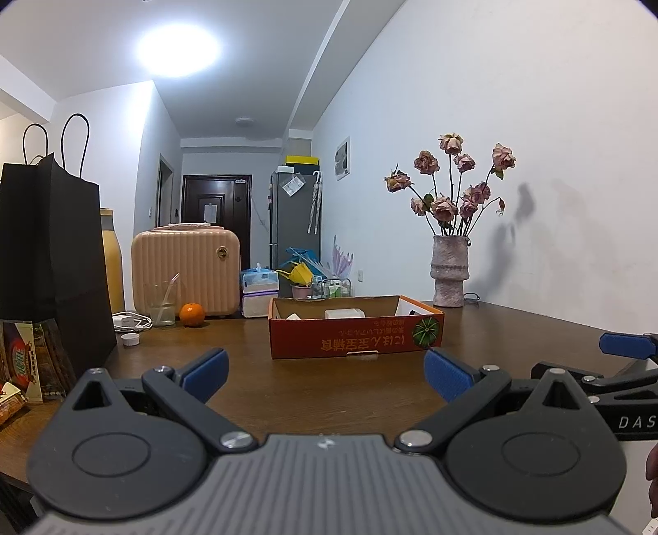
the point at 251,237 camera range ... 495 centimeters.
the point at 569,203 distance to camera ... 68 centimeters.
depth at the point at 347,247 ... 263 centimeters.
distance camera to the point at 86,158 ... 223 centimeters.
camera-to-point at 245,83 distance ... 276 centimeters.
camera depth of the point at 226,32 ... 184 centimeters.
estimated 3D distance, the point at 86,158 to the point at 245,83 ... 188 centimeters.
